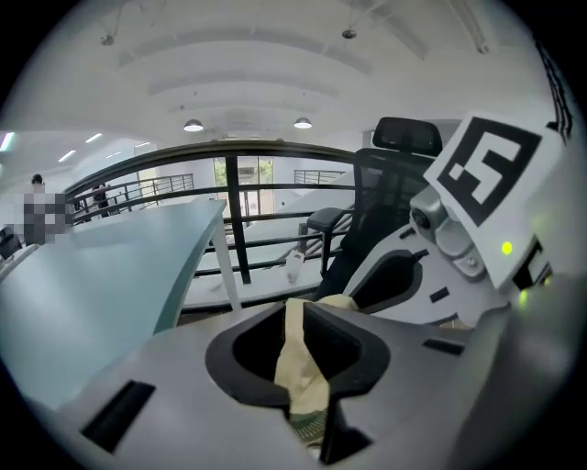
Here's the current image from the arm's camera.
> Is the gap between the camera and point <387, 249> smaller than 30 cm?
(1) Yes (2) No
1
> Give the depth of point <375, 218> relative to the camera.
(1) 63.8 cm (2) 492.6 cm (3) 126.1 cm (4) 249.3 cm
1
> Tell me which of point <400, 260> and point <399, 136> sits nearer to the lens.
(1) point <400, 260> (2) point <399, 136>
1
> distance point <399, 136> and point <375, 218>
(1) 66.6 cm (2) 45.4 cm
2
> Which is closer to the camera if you compare point <196, 129> and point <249, 141>?
(1) point <196, 129> (2) point <249, 141>
2
> I'd like the distance from the camera to point <368, 172>.
(1) 40.1 cm (2) 62.7 cm (3) 25.7 cm
2
